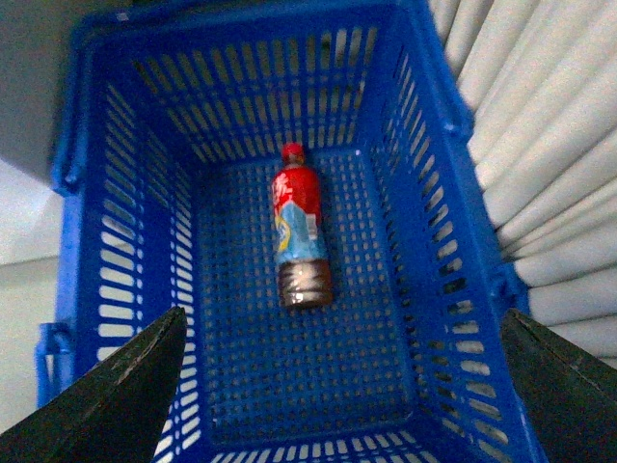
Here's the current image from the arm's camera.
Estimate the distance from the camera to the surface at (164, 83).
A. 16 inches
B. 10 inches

A.

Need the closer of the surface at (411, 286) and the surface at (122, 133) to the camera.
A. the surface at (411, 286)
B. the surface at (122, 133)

B.

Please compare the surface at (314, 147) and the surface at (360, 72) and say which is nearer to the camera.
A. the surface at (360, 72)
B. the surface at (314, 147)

A.

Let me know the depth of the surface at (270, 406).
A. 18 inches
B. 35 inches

A.

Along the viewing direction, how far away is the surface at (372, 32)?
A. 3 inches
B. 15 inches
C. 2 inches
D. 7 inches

B.

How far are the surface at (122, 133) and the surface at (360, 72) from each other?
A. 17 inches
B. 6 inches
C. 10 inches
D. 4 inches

C.

